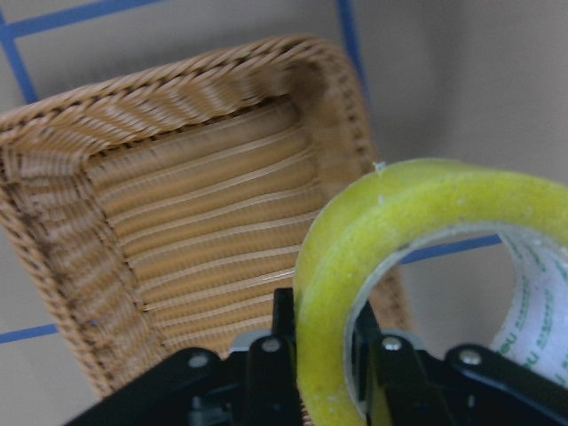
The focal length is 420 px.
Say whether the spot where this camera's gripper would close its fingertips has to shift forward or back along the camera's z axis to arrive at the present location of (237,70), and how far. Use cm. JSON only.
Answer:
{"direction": "forward", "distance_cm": 7.7}

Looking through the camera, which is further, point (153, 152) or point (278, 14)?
point (153, 152)

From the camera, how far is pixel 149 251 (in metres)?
0.336

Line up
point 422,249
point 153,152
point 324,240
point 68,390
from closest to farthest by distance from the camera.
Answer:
1. point 324,240
2. point 153,152
3. point 422,249
4. point 68,390

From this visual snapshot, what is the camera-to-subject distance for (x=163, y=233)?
0.330 metres

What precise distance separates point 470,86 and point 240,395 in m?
0.293

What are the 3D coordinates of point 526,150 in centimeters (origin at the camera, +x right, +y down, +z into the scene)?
(18.3, -4.8, 32.2)

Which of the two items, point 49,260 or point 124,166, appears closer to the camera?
point 49,260

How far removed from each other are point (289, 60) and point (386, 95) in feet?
0.328

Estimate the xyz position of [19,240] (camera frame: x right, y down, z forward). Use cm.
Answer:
(-18.2, 2.0, 27.7)

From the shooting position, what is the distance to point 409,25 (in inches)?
11.43

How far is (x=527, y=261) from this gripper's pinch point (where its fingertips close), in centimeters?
8.6

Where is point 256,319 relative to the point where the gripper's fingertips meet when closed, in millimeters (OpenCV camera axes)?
(-41, 54, 198)

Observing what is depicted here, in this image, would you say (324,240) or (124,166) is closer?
(324,240)

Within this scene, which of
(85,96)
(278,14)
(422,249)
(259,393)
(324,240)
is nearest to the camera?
(259,393)

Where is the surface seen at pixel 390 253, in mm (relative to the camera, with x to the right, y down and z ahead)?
(29, 12, 122)

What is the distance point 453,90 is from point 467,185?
21.8 cm

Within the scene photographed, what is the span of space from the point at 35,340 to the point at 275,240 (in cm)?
24.2

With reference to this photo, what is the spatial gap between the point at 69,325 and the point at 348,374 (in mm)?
240

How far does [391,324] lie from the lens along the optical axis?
292mm

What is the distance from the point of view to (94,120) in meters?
0.263

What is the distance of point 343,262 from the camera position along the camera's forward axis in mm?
123

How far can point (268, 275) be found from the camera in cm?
34.3

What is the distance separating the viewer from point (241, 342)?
0.379 ft

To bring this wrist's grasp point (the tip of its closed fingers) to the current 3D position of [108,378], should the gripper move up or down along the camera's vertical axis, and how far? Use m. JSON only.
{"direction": "down", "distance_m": 0.086}

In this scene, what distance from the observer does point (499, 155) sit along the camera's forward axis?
0.323 m

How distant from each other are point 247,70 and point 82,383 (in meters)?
0.335
